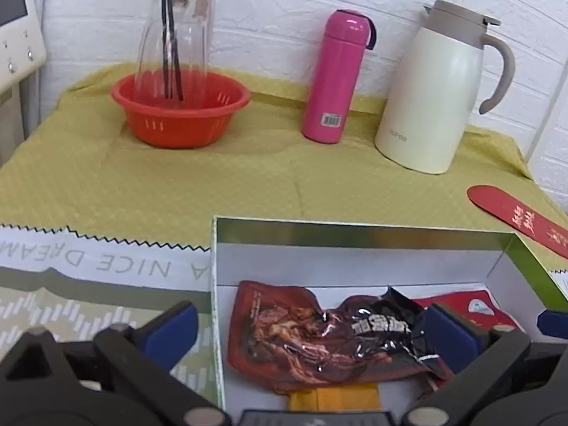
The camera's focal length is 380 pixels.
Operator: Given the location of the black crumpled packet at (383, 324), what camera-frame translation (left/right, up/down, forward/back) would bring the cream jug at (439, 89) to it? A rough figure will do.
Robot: Left by 127 mm / down by 255 mm / back by 246 mm
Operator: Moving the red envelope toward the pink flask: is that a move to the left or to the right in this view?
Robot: Left
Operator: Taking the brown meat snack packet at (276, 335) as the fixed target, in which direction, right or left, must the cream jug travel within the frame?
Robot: Left
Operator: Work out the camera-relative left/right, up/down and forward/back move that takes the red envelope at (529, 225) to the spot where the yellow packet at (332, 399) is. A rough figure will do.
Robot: Left by 308 mm / down by 90 mm / back by 309 mm
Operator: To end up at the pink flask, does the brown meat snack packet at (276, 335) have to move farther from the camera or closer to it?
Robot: Farther
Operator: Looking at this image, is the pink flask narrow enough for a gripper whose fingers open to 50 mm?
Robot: No
